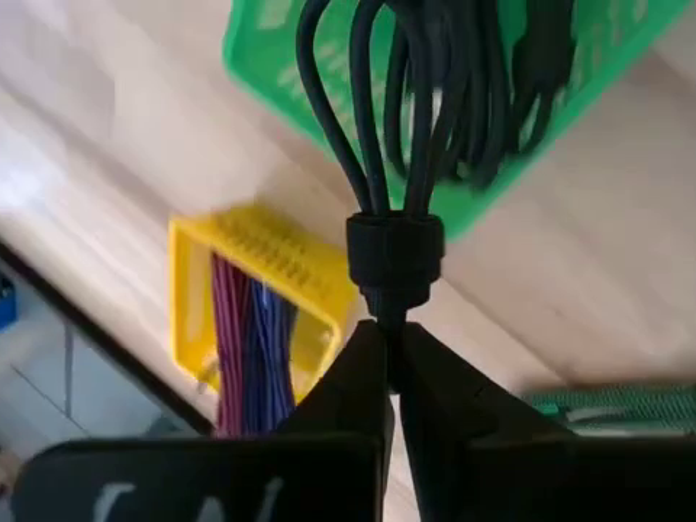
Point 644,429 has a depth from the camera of 23.1 centimeters.
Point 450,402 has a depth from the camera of 6.7 centimeters.
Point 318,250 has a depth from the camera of 28.6 centimeters.
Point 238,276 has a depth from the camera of 27.4 centimeters.
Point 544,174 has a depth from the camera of 20.0 centimeters.
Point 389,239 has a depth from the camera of 9.5 centimeters.
